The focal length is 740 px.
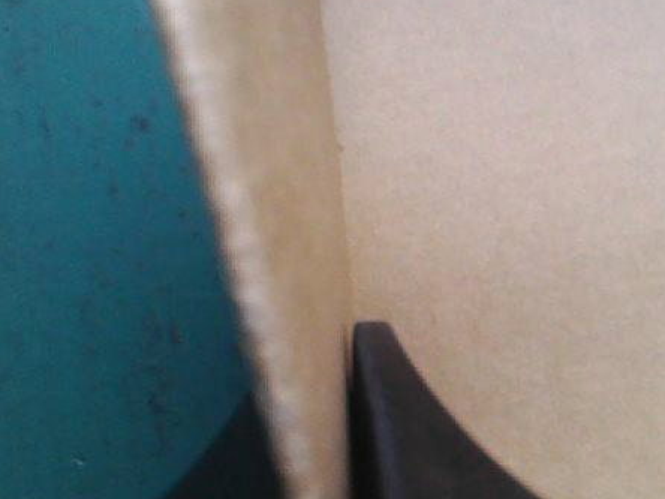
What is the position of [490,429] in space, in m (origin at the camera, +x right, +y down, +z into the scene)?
(0.038, 0.043, 0.183)

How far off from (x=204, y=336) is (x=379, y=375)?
10.9 centimetres

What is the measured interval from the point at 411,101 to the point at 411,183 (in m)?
0.020

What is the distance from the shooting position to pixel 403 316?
0.601 feet

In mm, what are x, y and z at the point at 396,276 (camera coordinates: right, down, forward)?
(16, 7, 182)

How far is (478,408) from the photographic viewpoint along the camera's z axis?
0.183 metres

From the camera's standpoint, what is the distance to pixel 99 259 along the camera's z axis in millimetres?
202

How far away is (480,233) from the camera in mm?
178

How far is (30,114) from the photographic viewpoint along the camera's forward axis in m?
0.201

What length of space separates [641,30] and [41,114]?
0.154 metres

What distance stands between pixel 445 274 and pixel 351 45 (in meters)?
0.060

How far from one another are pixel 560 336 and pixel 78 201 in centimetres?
12.9

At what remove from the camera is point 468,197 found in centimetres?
17.8

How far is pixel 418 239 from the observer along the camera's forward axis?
0.181m

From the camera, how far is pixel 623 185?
6.81 inches

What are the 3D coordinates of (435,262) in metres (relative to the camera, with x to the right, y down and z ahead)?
(0.025, 0.003, 0.181)

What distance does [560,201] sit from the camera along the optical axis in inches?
6.89
